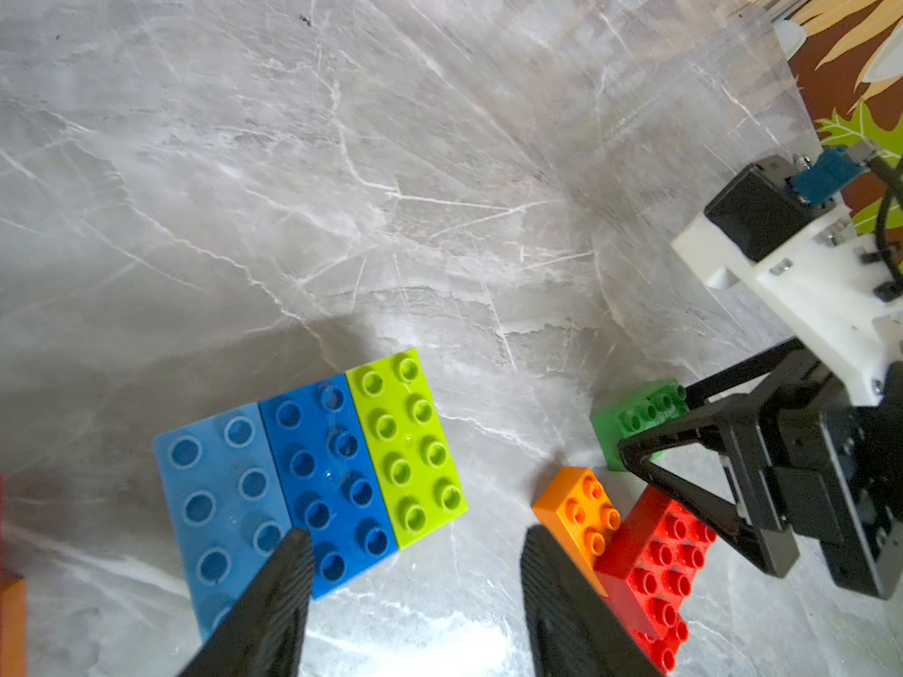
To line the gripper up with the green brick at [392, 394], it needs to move 1.0cm to the left.
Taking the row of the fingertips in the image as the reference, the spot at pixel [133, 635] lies below it.
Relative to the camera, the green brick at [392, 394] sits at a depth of 16.5cm.
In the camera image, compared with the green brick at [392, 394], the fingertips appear lower.
